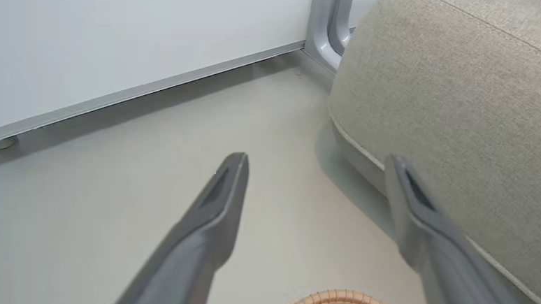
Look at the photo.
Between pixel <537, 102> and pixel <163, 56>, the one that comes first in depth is pixel <537, 102>.
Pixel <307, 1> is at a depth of 25.6 inches.
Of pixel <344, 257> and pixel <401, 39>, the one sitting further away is pixel <344, 257>.
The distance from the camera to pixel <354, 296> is 11.5 inches.
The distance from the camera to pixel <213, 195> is 3.7 inches.
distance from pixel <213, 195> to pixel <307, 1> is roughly 25.2 inches
